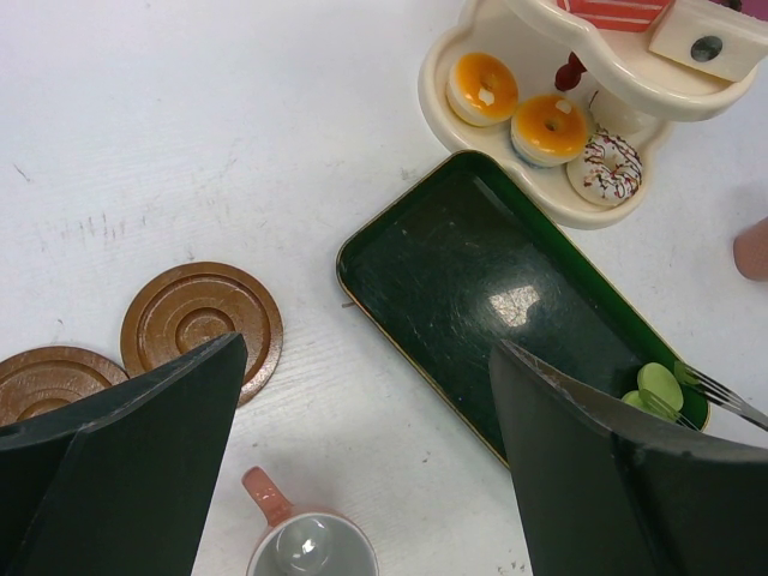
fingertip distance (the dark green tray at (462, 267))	26.4 cm
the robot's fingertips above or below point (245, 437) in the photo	above
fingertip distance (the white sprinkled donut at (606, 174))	36.2 cm
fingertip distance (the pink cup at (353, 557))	16.9 cm
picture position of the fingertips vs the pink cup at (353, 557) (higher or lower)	higher
